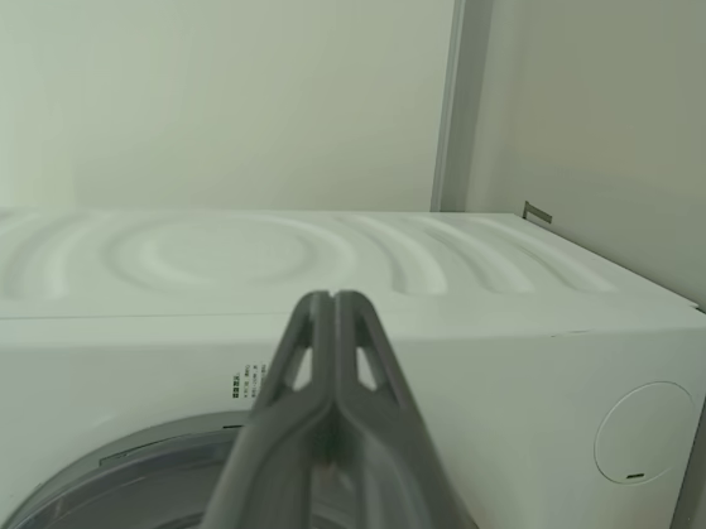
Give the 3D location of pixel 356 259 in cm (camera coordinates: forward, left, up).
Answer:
(66.2, -0.2, 0.5)

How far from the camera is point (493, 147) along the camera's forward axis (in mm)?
1110

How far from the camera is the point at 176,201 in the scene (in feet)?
3.409

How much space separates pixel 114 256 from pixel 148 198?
412 millimetres

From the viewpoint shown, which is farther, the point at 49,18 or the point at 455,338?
the point at 49,18

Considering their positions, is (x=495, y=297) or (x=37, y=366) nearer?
(x=37, y=366)

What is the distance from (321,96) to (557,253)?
1.675 ft

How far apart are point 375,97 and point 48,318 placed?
2.367 feet

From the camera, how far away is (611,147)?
2.604 ft

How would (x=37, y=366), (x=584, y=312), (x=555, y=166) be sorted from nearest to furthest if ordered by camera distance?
(x=37, y=366)
(x=584, y=312)
(x=555, y=166)

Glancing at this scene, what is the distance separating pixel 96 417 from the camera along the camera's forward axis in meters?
0.450

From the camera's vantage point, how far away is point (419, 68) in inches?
42.11

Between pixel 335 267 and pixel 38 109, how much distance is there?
63.2 cm

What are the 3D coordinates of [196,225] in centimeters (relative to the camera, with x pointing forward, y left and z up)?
(76.6, 19.7, 4.9)

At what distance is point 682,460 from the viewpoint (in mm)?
563

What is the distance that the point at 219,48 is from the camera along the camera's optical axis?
1.001 meters

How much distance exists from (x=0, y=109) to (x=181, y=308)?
0.654m

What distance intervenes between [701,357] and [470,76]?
0.705 meters

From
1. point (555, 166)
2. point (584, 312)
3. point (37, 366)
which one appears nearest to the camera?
point (37, 366)

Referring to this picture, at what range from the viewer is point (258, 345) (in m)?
0.463

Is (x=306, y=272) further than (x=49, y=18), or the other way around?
(x=49, y=18)

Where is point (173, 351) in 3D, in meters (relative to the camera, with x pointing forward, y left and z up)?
(0.455, 0.136, -0.065)

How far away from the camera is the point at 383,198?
3.636 feet
